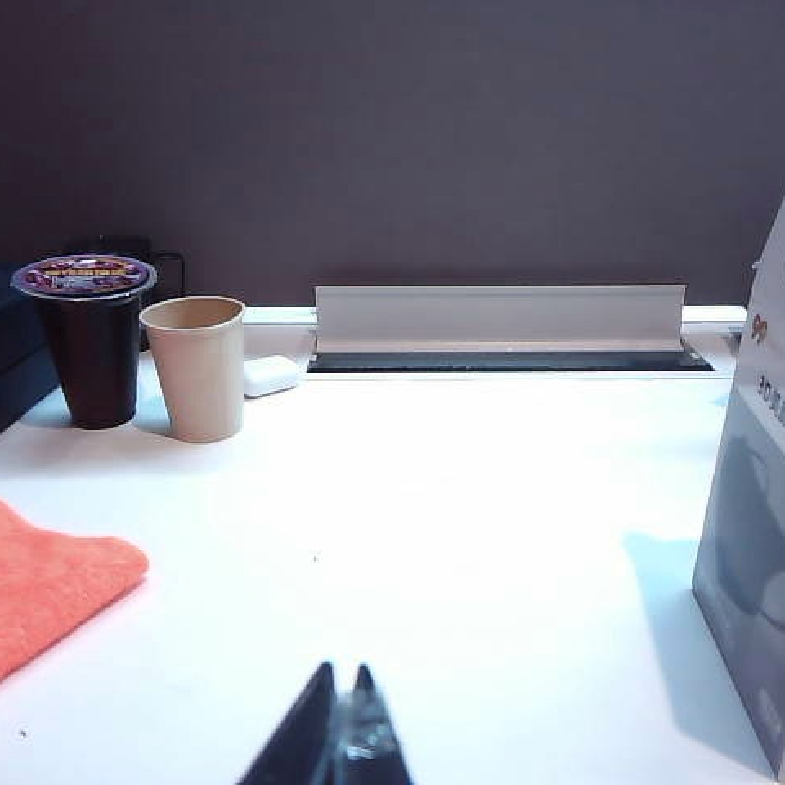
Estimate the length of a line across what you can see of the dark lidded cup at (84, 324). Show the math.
Real span ~ 13.3 cm
Edge pixels: (84, 254), (84, 429)
Apparent span = 429 - 254 = 175 px
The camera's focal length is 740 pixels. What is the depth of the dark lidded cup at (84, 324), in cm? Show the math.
Depth = focal length * real span / apparent span = 740 * 13.3 / 175 = 56.2 cm
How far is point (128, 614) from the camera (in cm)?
38.2
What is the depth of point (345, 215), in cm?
73.6
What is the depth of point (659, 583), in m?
0.406
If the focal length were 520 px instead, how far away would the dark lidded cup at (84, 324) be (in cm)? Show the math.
Depth = focal length * real span / apparent span = 520 * 13.3 / 175 = 39.5 cm
